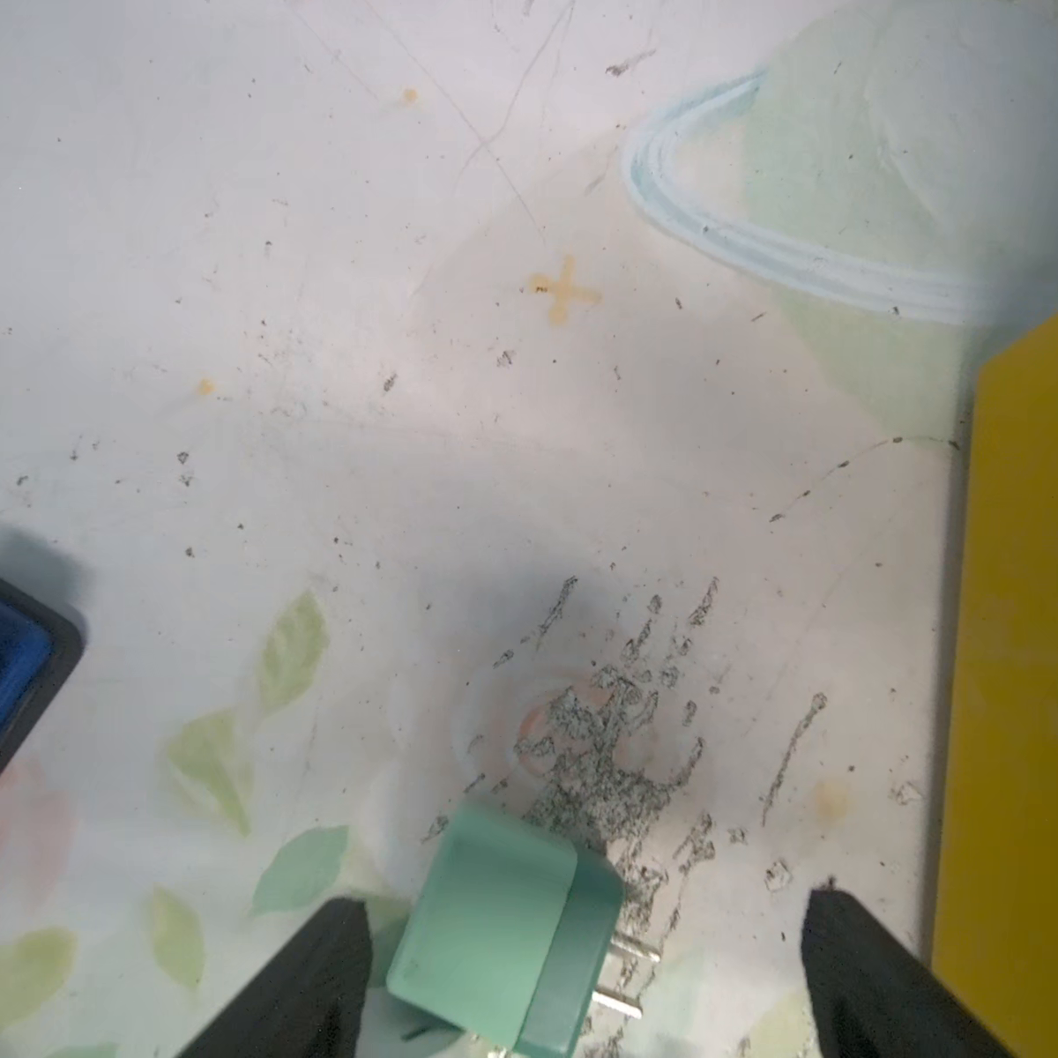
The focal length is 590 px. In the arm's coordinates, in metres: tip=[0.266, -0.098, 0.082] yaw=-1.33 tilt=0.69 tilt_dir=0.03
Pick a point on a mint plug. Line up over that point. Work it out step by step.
Mint plug: at (500, 924)
Spot straight below the gripper: (542, 812)
Error right in the picture: about -0.012 m
Error up in the picture: about -0.019 m
Picture right, in the arm's axes = (cos(yaw), sin(yaw)) = (cos(-1.33), sin(-1.33)) = (0.238, -0.971)
Picture up, in the arm's axes = (-sin(yaw), cos(yaw)) = (0.971, 0.238)
Move = error right * picture right + error up * picture up = -0.012 * (0.238, -0.971) + (-0.019) * (0.971, 0.238) = (-0.021, 0.007) m
New position = tip + move = (0.266, -0.098) + (-0.021, 0.007) = (0.245, -0.091) m
Distance to move = sqrt((-0.021)^2 + 0.007^2) = 0.022 m
Lined up already (within 0.02 m)? 0.022 >= 0.02, so no
